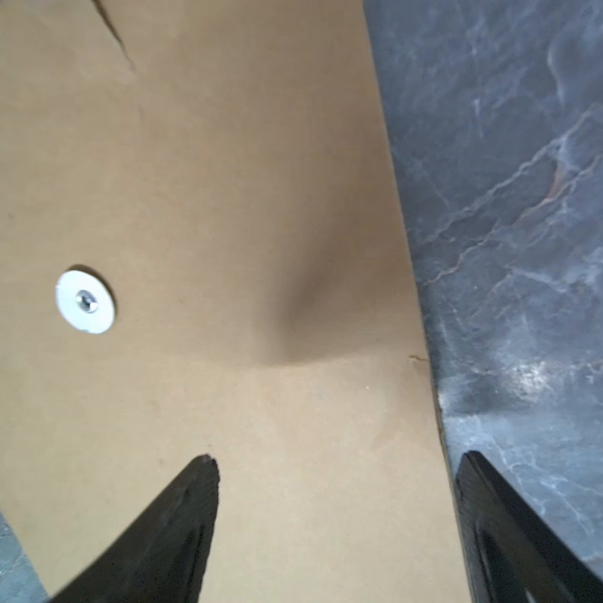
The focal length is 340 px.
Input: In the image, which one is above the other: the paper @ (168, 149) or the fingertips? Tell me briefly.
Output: The paper @ (168, 149) appears above the fingertips in the image.
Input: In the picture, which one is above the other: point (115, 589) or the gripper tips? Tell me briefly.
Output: In the picture, the gripper tips are above point (115, 589).
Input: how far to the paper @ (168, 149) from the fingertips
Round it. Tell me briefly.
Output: Looks like 11 cm.
